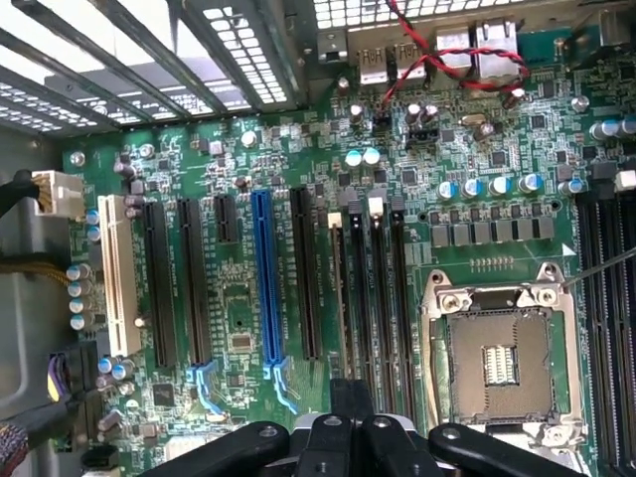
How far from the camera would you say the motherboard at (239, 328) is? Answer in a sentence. Looking through the camera, the motherboard at (239, 328) is about 21.6 cm away.
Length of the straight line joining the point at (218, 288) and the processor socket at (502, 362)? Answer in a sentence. From the point at (218, 288) to the processor socket at (502, 362) it is 15.6 cm.
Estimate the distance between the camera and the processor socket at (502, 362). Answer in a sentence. By my estimate, the processor socket at (502, 362) is 20.1 cm from the camera.
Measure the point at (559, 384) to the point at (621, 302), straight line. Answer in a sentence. Between the point at (559, 384) and the point at (621, 302), the distance is 5.1 cm.
